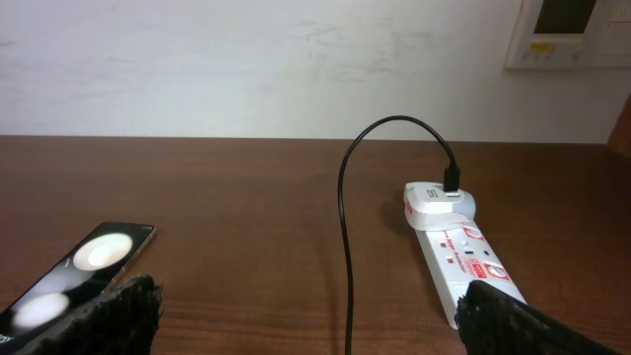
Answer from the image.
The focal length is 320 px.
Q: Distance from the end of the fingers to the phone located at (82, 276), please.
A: 0.320m
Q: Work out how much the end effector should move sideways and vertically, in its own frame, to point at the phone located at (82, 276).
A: 0.228m left, 0.148m down
